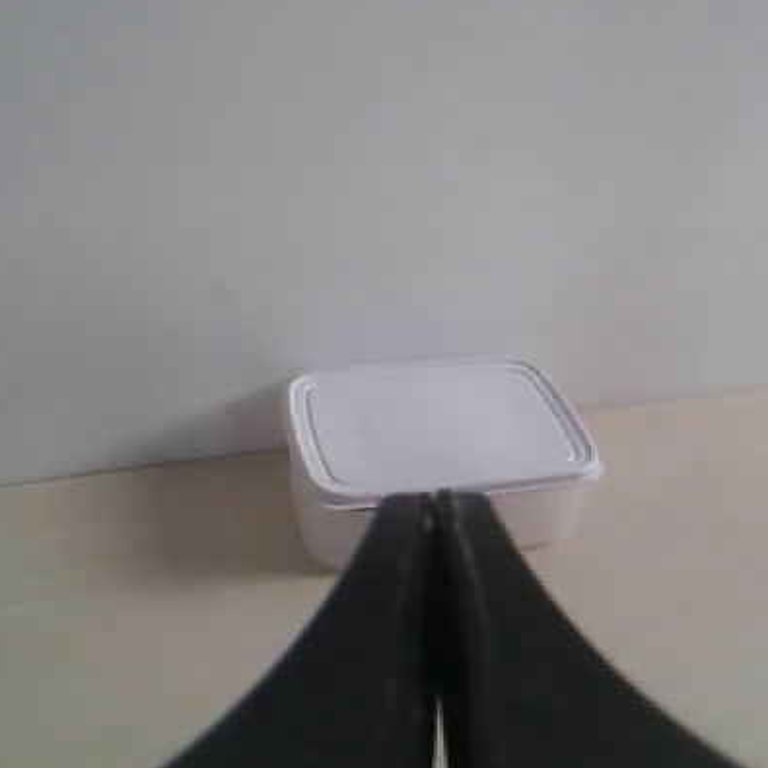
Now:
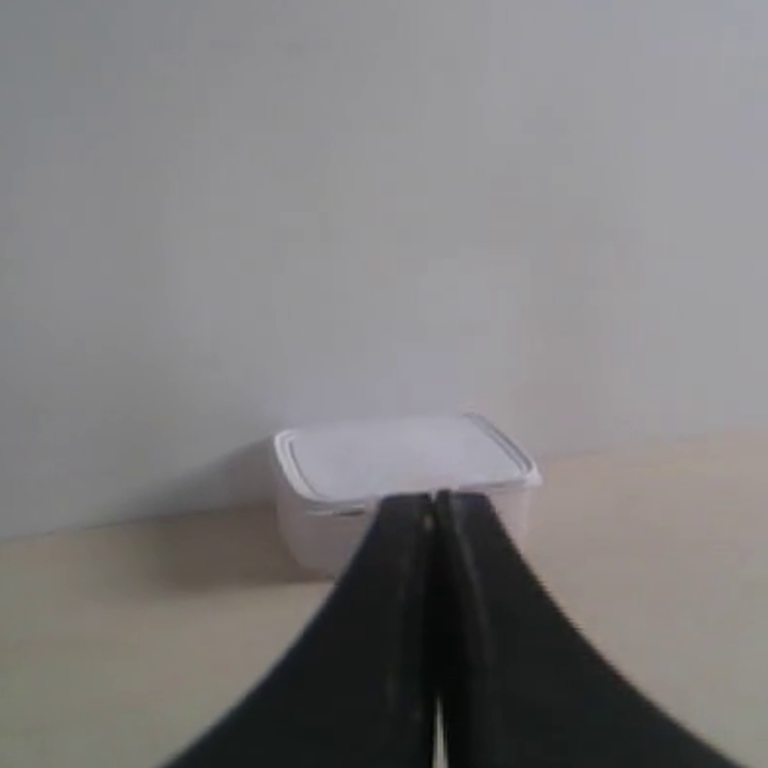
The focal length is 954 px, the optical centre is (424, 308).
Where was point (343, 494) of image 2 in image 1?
[362, 484]
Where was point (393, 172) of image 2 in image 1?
[451, 80]
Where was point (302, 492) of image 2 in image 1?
[316, 478]
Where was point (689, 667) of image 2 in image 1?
[762, 734]
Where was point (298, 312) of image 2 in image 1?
[322, 246]
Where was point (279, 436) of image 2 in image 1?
[294, 384]
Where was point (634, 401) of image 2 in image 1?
[712, 347]
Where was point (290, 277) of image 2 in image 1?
[314, 206]
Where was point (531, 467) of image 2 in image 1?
[591, 452]
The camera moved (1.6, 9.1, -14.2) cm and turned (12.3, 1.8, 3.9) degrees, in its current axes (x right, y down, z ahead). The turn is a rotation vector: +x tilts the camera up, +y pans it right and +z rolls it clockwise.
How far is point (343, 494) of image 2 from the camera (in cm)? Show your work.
Same point in image 1: (362, 484)
Lens distortion: small
Without the rotation = (362, 484) rotated by (-12.3, -1.8, -3.9) degrees = (347, 714)
Shift in y = 714 - 494 = 220 px
Pixels from centre = 714 - 308 = 406 px
Depth = (focal length * move down - pixels from centre * move ahead) / shift = (954 * 9.1 - 406 * (-14.2)) / 220 = (8681.4 - (-5765.2)) / 220 = 14446.6 / 220 = 65.7 cm
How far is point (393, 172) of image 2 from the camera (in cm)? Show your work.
Same point in image 1: (451, 80)
Lens distortion: small
Without the rotation = (451, 80) rotated by (-12.3, -1.8, -3.9) degrees = (412, 289)
Shift in y = 289 - 172 = 117 px
Pixels from centre = 289 - 308 = -19 px
Depth = (focal length * move down - pixels from centre * move ahead) / shift = (954 * 9.1 - (-19) * (-14.2)) / 117 = (8681.4 - 269.8) / 117 = 8411.6 / 117 = 71.9 cm
